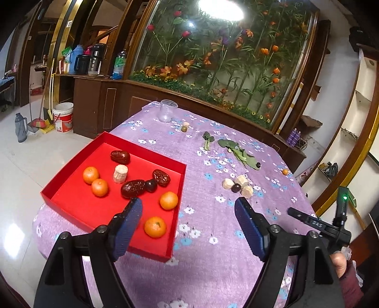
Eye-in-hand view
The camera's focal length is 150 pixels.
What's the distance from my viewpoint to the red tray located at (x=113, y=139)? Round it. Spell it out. thirty-four centimetres
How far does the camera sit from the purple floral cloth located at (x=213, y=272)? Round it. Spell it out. nineteen centimetres
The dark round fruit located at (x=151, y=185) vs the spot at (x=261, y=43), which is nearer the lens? the dark round fruit located at (x=151, y=185)
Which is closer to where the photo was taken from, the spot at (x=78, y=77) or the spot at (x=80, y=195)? the spot at (x=80, y=195)
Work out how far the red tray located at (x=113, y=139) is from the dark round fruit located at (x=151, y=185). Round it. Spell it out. seventeen centimetres
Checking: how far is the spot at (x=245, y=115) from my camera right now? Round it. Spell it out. one hundred fifty centimetres
